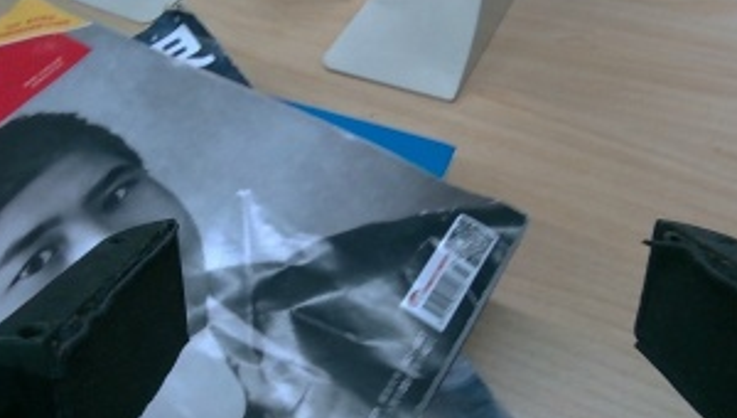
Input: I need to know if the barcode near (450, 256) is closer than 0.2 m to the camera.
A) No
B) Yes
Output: B) Yes
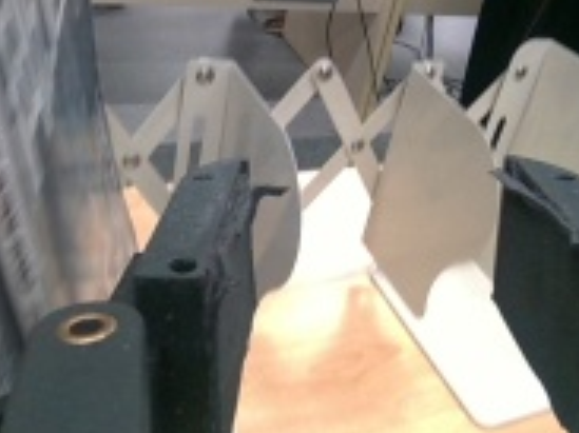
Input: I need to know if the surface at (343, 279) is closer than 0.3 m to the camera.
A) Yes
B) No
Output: B) No
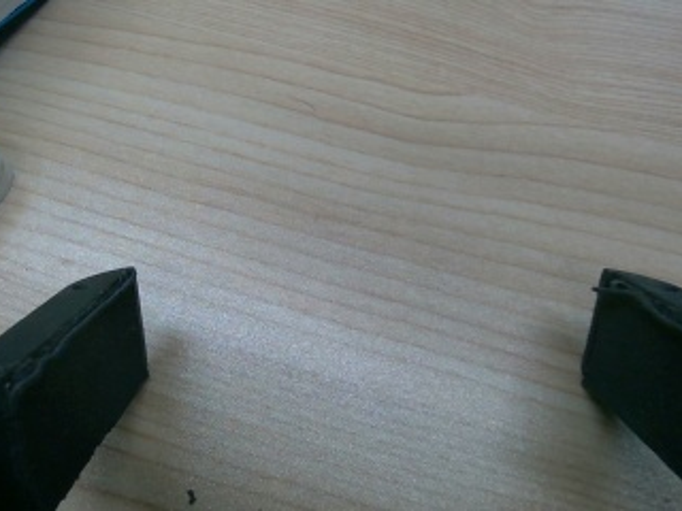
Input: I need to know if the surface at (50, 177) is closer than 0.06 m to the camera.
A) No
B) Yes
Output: A) No
